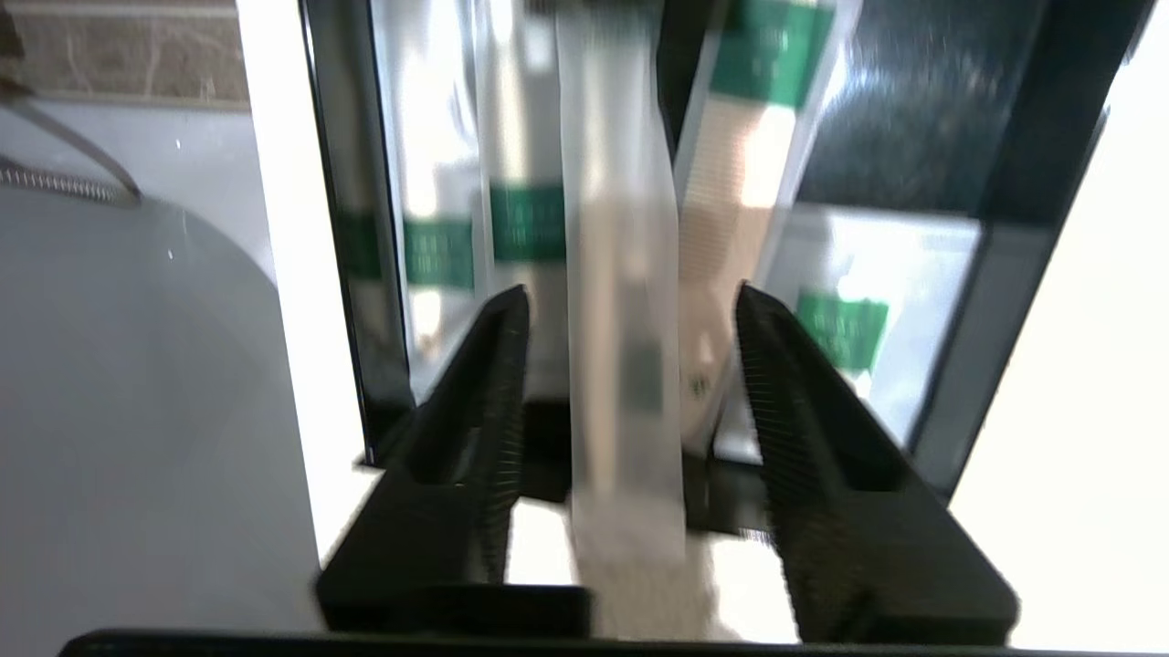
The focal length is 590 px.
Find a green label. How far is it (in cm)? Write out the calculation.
Pixel: (773, 30)
Endpoints: (720, 38), (818, 59)
Size in the image = sqrt((818 - 720)**2 + (59 - 38)**2) = 100 px
Physical size ~ 2.8 cm
Depth = focal length * physical size / size in the image = 590 * 2.8 / 100 = 16.5 cm
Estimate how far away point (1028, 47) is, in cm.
15.7
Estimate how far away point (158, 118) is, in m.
0.514
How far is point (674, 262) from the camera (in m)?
0.200
